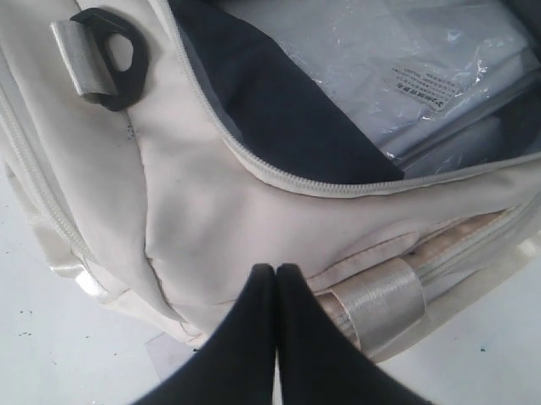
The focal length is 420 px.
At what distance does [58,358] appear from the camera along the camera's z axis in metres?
0.322

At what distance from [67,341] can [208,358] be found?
299mm

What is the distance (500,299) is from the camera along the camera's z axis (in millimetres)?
347

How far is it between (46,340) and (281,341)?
298 millimetres

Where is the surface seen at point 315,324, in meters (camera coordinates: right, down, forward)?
(0.009, 0.024, 0.085)

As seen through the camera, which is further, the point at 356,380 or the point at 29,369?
the point at 29,369

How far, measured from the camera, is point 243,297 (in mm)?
96

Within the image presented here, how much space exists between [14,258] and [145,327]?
11.8 cm

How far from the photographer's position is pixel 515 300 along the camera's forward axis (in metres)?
0.348

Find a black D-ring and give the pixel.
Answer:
(115, 57)

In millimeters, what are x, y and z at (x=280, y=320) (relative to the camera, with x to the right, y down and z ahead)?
(2, 26, 92)

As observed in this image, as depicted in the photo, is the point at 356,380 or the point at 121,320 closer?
the point at 356,380

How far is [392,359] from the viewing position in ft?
1.093

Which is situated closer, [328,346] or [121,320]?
[328,346]

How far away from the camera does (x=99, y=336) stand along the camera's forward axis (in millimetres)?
327

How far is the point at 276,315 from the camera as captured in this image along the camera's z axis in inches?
3.66

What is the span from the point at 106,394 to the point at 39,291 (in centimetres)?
9.4

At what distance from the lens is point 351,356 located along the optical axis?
0.245 ft
